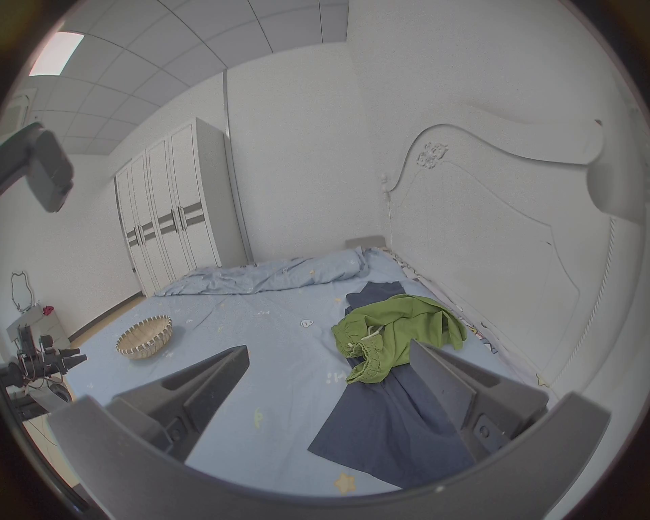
Question: Let me check the distance from the spot at (186,123) to the spot at (288,203). (Unit: metres)
Answer: 1.36 m

Question: Q: distance between the spot at (370,170) and the spot at (332,334)? (Unit: metres)
Answer: 1.72 m

Question: What's the camera's distance to the spot at (186,123)? (Unit: metres)
Answer: 1.11 m

Question: Compute the depth difference, the spot at (288,203) minus the spot at (427,398). (Unit: metres)
Answer: 1.58 m

Question: Please tell me the depth of the spot at (268,232) as seen from the camera. (Unit: metres)
Answer: 1.94 m

